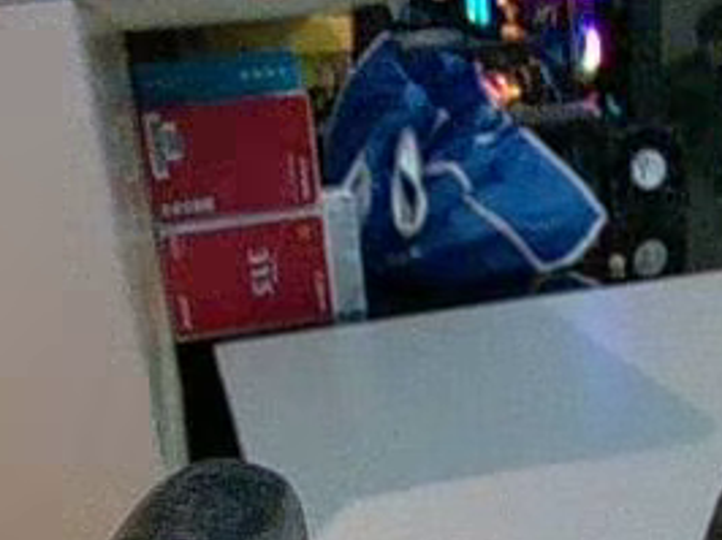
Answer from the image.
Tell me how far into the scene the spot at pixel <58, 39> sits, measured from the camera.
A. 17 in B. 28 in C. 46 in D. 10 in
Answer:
A
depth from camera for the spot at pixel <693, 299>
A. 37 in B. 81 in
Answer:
A
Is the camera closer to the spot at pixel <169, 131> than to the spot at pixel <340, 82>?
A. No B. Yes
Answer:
B
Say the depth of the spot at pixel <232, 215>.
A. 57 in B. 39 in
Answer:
B
